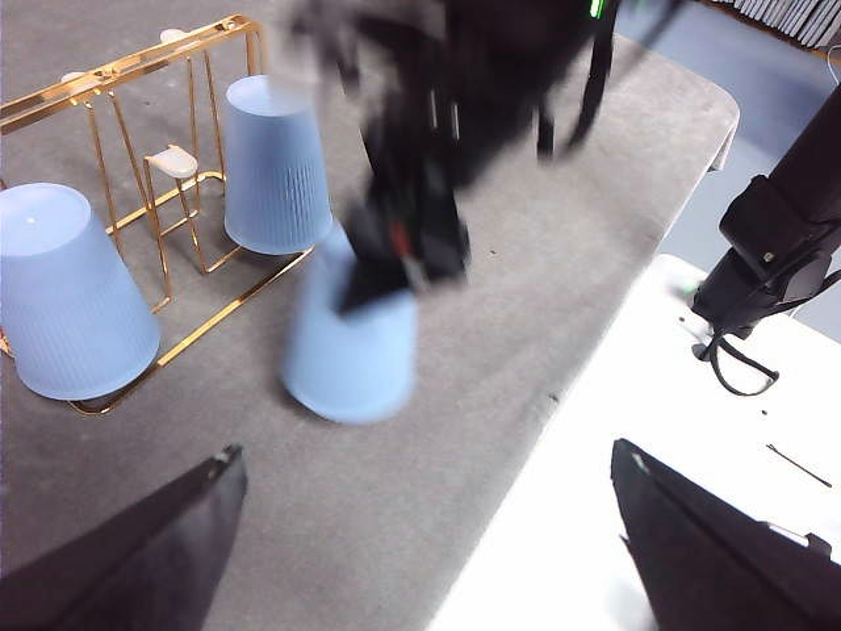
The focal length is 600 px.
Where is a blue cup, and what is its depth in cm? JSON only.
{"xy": [80, 325], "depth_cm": 32.9}
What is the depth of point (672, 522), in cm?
9.5
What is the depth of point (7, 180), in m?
0.512
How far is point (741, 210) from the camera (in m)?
0.479
